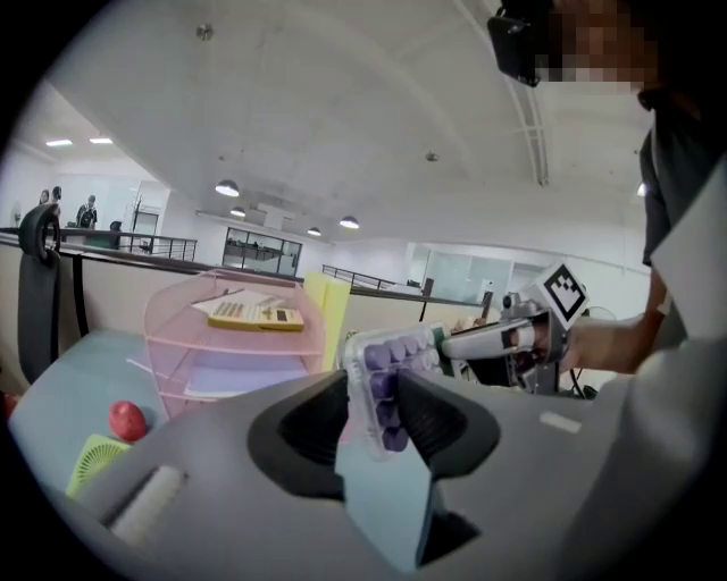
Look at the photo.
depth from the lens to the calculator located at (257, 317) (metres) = 0.240
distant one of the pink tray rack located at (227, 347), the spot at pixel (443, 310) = spot at pixel (443, 310)
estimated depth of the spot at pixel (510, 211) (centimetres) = 256.2
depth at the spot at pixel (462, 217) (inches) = 125.1
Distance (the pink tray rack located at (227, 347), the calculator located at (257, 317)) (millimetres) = 78
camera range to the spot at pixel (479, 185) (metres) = 2.943
